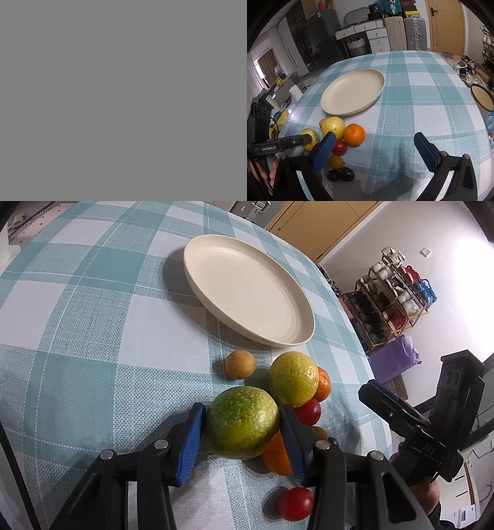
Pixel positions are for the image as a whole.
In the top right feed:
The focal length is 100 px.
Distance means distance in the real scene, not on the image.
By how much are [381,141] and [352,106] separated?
0.119 meters

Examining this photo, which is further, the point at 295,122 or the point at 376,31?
the point at 376,31

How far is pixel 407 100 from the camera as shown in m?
0.221

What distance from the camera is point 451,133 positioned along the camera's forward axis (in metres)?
0.139

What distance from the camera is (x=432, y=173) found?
0.104 meters

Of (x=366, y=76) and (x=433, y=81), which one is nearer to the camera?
(x=433, y=81)

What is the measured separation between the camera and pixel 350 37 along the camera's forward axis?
6.094 feet

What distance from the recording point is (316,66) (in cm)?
261.9

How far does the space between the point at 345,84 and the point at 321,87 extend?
15.3cm

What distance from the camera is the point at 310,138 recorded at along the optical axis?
0.155 m

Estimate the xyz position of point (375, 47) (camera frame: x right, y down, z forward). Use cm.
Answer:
(1.6, -133.8, 182.4)

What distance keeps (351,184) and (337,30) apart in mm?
2901

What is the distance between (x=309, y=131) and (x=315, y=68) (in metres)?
3.502

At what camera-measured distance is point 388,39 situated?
1.616m

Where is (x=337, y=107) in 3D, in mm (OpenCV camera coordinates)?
(-102, 3, 250)

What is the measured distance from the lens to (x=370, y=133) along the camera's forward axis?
0.185m

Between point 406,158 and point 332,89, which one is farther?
point 332,89
